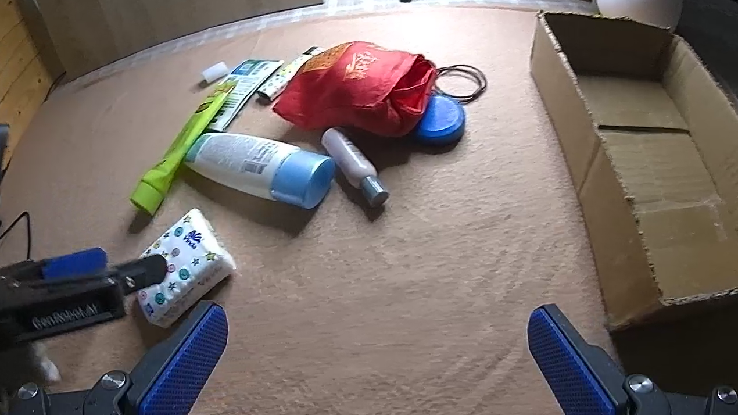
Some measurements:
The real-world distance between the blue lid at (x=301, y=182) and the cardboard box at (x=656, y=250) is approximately 0.258 metres.
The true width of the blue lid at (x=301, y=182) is 0.039 metres.
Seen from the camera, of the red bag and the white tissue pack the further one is the red bag.
